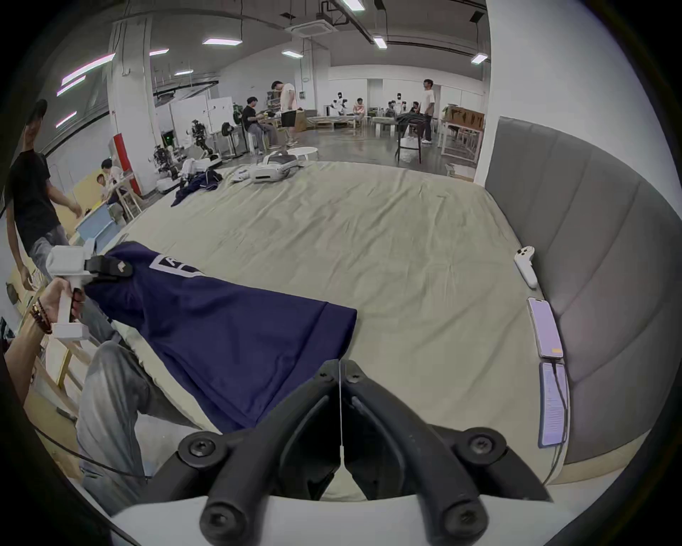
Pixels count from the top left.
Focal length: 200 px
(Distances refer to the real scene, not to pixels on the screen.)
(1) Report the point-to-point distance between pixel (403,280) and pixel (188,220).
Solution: About 31.3 inches, straight-line.
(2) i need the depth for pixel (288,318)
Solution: Around 12.2 inches.
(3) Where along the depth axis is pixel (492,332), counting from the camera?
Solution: Roughly 11.2 inches from the viewpoint.
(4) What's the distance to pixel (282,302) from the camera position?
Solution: About 13.1 inches from the camera.
